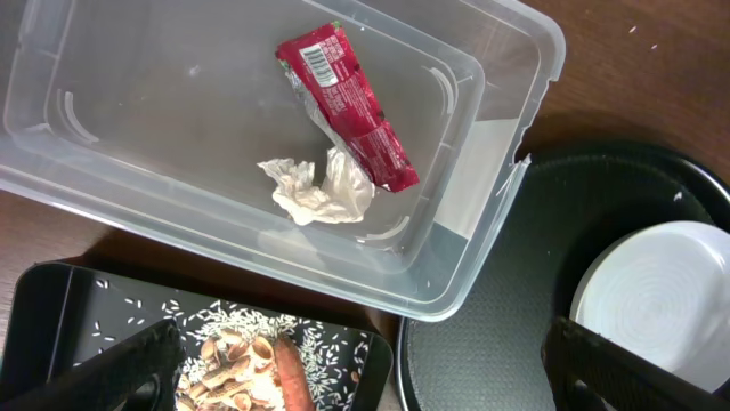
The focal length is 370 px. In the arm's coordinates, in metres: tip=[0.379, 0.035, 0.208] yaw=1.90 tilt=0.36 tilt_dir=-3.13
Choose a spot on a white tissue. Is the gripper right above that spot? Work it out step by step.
White tissue: at (333, 204)
Going straight down, the gripper lands at: (335, 223)
Error right in the picture ≈ -0.002 m
Error up in the picture ≈ 0.013 m
Picture right, in the arm's axes = (cos(yaw), sin(yaw)) = (cos(1.90), sin(1.90)) = (-0.323, 0.946)
Picture up, in the arm's axes = (-sin(yaw), cos(yaw)) = (-0.946, -0.323)
Move = error right × picture right + error up × picture up = -0.002 × (-0.323, 0.946) + 0.013 × (-0.946, -0.323) = (-0.012, -0.006) m
New position = tip + move = (0.379, 0.035) + (-0.012, -0.006) = (0.367, 0.029) m
Length of the move = √((-0.012)² + (-0.006)²) = 0.013 m
Lined up (within 0.02 m)? 0.013 < 0.02, so yes
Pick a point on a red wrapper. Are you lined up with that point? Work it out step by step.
Red wrapper: at (317, 55)
Going straight down, the gripper lands at: (335, 223)
Error right in the picture ≈ -0.013 m
Error up in the picture ≈ 0.122 m
Picture right, in the arm's axes = (cos(yaw), sin(yaw)) = (cos(1.90), sin(1.90)) = (-0.323, 0.946)
Picture up, in the arm's axes = (-sin(yaw), cos(yaw)) = (-0.946, -0.323)
Move = error right × picture right + error up × picture up = -0.013 × (-0.323, 0.946) + 0.122 × (-0.946, -0.323) = (-0.111, -0.052) m
New position = tip + move = (0.379, 0.035) + (-0.111, -0.052) = (0.268, -0.017) m
Length of the move = √((-0.111)² + (-0.052)²) = 0.123 m
Lined up (within 0.02 m)? 0.123 ≥ 0.02, so no
